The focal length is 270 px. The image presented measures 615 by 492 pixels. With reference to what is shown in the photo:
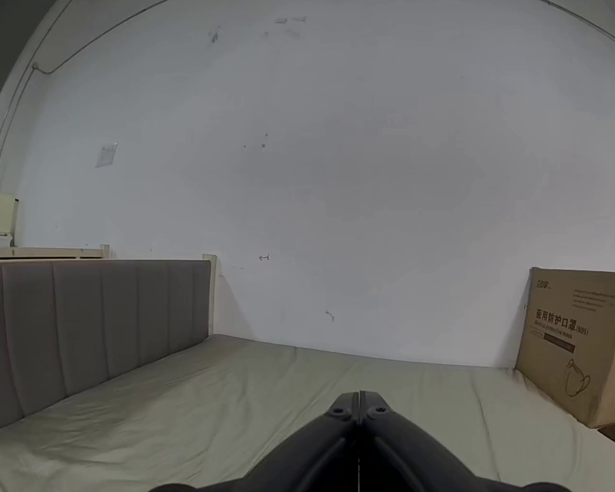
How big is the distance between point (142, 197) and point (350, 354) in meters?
1.499

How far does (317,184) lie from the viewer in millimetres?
1248

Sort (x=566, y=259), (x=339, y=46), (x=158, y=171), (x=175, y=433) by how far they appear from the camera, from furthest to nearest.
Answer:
1. (x=158, y=171)
2. (x=339, y=46)
3. (x=566, y=259)
4. (x=175, y=433)

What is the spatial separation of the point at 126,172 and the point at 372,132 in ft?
5.092

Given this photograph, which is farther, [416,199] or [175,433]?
[416,199]

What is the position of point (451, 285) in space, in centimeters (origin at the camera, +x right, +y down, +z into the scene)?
(63.0, 16.6, 107.6)

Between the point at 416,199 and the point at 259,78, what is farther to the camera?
the point at 259,78

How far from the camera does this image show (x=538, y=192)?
0.992 m

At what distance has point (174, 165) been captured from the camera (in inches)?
57.45

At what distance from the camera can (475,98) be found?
1.096m

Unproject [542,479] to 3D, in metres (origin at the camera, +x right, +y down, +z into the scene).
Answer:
(0.462, 0.473, 0.260)

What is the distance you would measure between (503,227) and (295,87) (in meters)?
1.261

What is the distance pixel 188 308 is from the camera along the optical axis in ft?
3.620

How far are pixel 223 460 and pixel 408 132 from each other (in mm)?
1378

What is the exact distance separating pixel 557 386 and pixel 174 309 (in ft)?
4.977

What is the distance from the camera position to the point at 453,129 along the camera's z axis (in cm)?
111.7

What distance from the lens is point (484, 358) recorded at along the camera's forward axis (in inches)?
39.71

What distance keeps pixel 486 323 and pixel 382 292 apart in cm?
52.0

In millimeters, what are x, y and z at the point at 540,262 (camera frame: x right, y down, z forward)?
(1094, 45, 972)

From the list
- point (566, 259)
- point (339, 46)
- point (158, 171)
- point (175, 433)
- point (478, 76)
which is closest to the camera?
point (175, 433)

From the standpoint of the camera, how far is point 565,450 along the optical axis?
31.9 centimetres

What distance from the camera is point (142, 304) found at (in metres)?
0.834

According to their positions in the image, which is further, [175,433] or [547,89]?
[547,89]
